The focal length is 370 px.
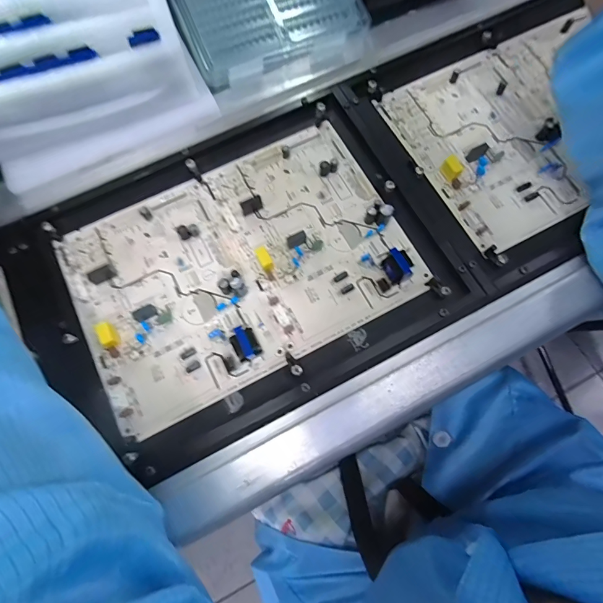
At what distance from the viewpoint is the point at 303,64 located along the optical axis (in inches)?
15.30

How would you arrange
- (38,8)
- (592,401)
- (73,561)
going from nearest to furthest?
(73,561)
(38,8)
(592,401)

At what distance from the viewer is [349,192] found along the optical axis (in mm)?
354

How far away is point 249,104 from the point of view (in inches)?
14.90

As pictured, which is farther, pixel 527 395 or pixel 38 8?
pixel 527 395

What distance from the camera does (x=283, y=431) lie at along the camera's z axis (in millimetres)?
287

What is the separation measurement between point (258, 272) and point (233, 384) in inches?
3.94

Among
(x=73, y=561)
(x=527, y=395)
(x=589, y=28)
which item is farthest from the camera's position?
(x=527, y=395)

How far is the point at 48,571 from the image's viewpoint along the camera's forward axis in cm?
14.2

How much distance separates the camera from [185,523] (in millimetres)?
260

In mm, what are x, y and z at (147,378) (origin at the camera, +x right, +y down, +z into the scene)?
(-128, 64, 307)

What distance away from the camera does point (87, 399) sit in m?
0.29

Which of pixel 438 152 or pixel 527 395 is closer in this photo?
pixel 438 152

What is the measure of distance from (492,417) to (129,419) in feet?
1.33

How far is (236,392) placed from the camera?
30.3cm

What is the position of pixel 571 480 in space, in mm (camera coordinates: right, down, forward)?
(282, 186, 387)

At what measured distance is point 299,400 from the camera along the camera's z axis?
0.30 metres

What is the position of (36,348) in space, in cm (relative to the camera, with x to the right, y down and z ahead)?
(-22.0, 3.9, 30.9)

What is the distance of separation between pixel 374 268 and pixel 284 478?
0.18m

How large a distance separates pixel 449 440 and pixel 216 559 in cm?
76.4

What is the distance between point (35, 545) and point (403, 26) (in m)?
0.52

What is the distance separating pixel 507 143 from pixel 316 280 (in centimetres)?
23.7

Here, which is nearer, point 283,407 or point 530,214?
point 283,407
